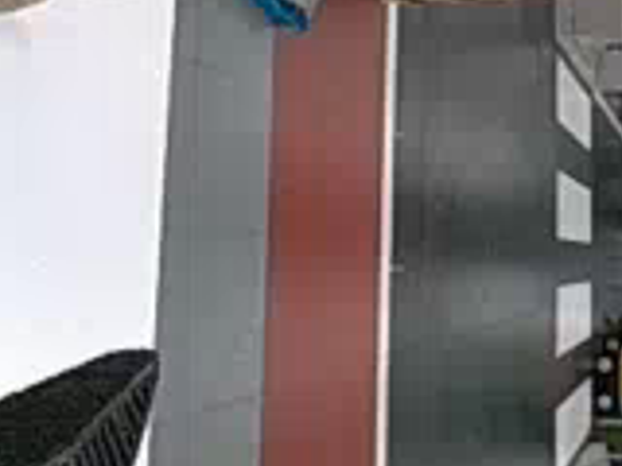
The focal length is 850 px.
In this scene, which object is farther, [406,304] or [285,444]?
[406,304]

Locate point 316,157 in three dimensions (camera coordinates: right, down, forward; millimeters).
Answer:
(26, -235, 2642)

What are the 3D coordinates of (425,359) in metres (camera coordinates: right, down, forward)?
(0.498, 0.539, 3.640)

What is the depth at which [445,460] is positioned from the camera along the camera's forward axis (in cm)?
389.0

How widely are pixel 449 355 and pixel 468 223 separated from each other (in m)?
0.703

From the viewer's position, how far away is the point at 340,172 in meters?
2.805

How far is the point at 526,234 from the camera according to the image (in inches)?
216.43

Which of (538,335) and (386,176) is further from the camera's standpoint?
(538,335)

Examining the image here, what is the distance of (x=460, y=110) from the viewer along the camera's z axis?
4056mm

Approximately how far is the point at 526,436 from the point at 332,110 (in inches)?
138.97

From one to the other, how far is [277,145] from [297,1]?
40.5cm

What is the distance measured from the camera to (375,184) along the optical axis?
308.8 centimetres

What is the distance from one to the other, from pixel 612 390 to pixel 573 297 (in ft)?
5.981

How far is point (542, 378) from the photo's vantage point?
5.980 metres

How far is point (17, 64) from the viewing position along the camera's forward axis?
0.504 meters

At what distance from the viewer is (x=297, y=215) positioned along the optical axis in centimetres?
254.5

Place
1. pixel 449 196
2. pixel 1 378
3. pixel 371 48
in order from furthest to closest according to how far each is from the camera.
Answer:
pixel 449 196 > pixel 371 48 > pixel 1 378

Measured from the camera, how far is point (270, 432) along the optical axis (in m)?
2.432

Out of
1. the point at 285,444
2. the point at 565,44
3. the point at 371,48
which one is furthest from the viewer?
the point at 565,44

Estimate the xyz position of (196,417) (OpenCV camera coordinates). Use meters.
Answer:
(-0.253, 0.427, 2.101)

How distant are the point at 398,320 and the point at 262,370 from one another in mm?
1065

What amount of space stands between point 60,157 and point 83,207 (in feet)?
0.116

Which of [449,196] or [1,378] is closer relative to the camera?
[1,378]
